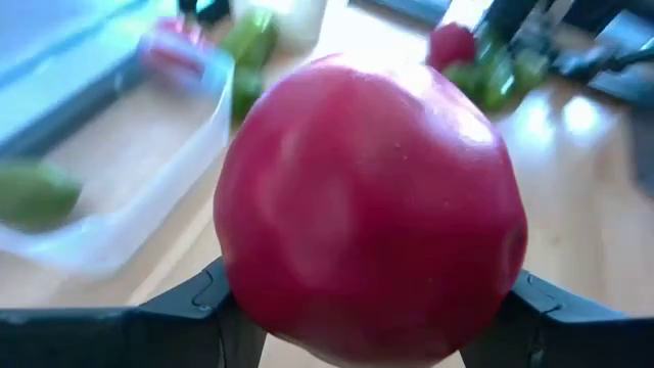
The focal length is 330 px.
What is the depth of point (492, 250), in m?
0.061
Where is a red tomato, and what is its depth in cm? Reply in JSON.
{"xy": [371, 220], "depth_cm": 5.6}
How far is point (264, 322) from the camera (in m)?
0.066
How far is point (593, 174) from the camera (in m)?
0.409
